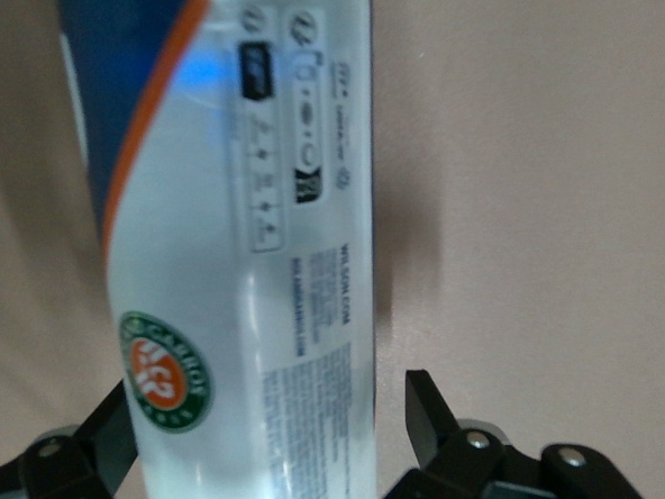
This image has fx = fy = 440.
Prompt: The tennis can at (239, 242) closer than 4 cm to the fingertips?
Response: No.

